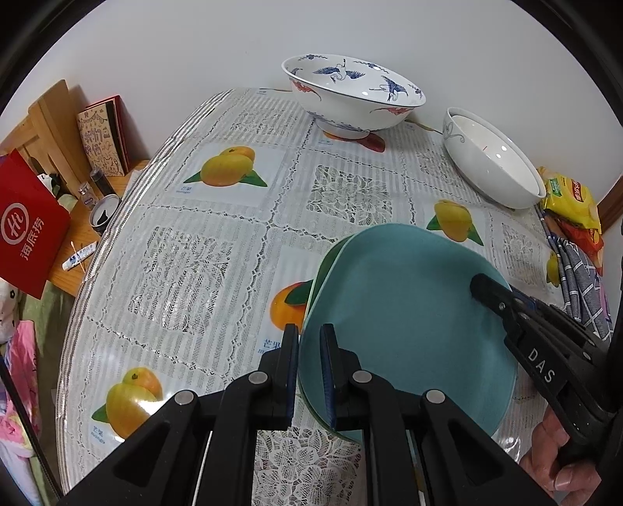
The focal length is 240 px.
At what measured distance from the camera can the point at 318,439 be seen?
131mm

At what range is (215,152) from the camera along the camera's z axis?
9.12 inches

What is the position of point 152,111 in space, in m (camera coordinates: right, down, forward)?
(-0.341, -0.349, 0.354)

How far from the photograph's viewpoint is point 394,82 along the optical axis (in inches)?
9.71

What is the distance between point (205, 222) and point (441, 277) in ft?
0.644

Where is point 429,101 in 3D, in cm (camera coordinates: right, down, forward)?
(20.4, -28.5, 28.8)

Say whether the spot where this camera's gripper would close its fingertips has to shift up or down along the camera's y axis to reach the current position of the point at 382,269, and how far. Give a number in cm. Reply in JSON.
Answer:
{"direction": "up", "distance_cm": 3.6}

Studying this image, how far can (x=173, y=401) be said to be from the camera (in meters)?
0.061

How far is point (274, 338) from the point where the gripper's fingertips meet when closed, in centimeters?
3.8

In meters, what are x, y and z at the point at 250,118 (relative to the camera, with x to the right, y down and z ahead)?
(-0.076, -0.206, 0.269)

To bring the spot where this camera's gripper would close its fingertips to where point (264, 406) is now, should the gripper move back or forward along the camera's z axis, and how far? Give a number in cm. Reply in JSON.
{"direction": "back", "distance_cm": 6.2}

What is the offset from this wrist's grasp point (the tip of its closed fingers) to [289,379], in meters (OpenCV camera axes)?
(-0.006, 0.004, -0.051)

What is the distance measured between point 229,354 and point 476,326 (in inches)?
7.05

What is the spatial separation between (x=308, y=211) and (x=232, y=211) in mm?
67

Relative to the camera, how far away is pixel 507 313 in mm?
112

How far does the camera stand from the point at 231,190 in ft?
0.684

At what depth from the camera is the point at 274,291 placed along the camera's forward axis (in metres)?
0.173

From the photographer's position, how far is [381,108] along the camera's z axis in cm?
18.8

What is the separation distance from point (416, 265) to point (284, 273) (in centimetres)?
9.8

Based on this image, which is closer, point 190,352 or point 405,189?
point 190,352

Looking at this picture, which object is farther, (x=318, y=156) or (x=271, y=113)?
(x=271, y=113)

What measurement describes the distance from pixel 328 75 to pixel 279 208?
0.814ft

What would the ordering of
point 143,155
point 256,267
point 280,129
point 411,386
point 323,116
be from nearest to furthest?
point 411,386, point 256,267, point 323,116, point 280,129, point 143,155

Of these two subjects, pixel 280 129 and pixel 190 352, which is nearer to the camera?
pixel 190 352

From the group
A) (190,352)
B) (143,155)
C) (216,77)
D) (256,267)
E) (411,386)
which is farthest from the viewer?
(143,155)

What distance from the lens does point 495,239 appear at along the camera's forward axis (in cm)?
22.5

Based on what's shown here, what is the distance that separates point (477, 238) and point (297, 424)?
0.842ft
